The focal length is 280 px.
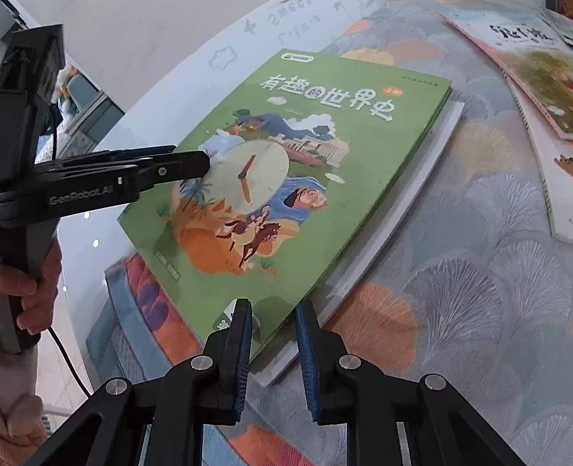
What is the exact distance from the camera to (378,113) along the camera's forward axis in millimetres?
150

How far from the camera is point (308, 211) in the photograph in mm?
136

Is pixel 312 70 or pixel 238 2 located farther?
pixel 238 2

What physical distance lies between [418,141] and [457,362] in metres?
0.110

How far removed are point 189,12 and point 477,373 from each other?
1.538 metres

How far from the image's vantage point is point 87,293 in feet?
0.655

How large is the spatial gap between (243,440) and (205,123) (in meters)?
0.214

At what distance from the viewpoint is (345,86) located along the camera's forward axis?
17.1 centimetres

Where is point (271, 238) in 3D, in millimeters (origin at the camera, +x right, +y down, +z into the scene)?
(-8, 3, 137)

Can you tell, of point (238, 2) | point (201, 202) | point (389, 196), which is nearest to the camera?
point (389, 196)

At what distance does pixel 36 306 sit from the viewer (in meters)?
0.130

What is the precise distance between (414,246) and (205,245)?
0.353ft

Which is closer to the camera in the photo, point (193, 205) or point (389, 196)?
point (389, 196)

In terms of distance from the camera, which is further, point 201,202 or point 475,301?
point 201,202

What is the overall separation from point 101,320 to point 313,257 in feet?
0.572

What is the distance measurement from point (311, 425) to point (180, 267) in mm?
108

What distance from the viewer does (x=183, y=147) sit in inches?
7.86

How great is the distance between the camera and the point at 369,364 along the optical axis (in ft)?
0.237

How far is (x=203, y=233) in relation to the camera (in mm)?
154

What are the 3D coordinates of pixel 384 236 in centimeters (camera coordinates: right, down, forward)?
(4.5, 0.1, 12.3)

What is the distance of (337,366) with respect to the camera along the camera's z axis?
0.072 m

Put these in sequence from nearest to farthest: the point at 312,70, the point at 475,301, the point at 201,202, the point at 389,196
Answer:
the point at 475,301, the point at 389,196, the point at 201,202, the point at 312,70

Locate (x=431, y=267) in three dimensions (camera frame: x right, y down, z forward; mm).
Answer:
(62, 14, 108)
